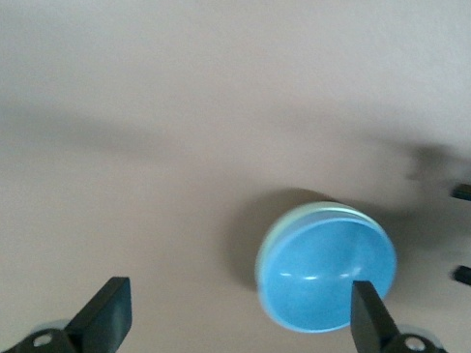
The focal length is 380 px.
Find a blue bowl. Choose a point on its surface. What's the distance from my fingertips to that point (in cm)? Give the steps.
Where the fingertips would meet: at (241, 300), depth ≈ 16.4 cm
Blue bowl: at (323, 246), depth ≈ 39.9 cm
Ahead = object depth - fingertip depth = 39.9 - 16.4 = 23.5 cm
Right of the fingertips ≈ 7.2 cm
Down from the fingertips ≈ 3.1 cm
Total distance = √(ahead² + right² + down²) = √(23.5² + 7.2² + 3.1²) = 24.8 cm
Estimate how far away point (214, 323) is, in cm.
44.7
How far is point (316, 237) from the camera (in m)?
0.40
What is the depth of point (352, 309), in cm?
14.7
